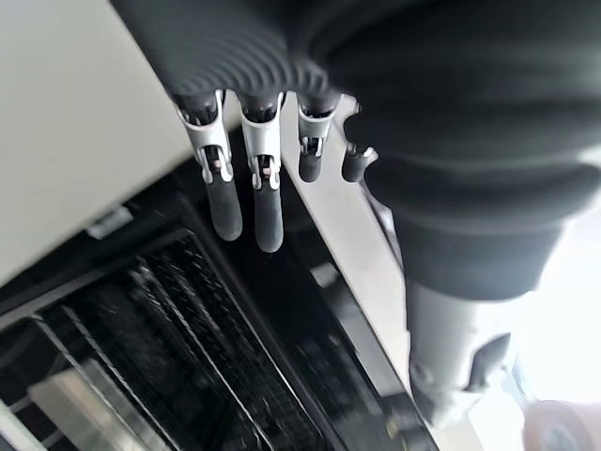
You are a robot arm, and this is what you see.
the surface at (126, 23) vs the surface at (177, 395) closest ... surface at (126, 23)
the surface at (141, 183) depth value (centimeters) ... 31.6
camera-to-surface at (136, 376) distance (centimeters) ... 44.7
